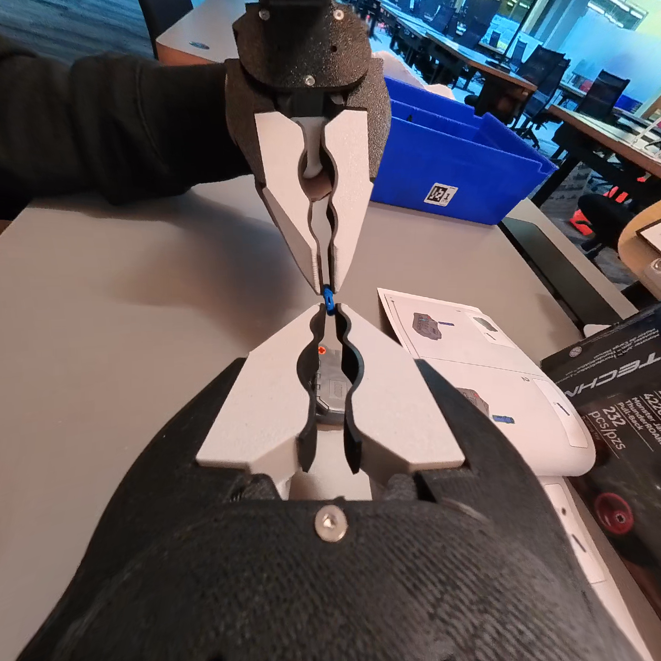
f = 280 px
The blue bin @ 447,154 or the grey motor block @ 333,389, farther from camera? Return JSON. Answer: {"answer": "blue bin"}
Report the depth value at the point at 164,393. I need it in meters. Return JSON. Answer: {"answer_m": 0.173}
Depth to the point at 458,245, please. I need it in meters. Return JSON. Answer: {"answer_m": 0.394}
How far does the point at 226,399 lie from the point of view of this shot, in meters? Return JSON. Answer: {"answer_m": 0.079}
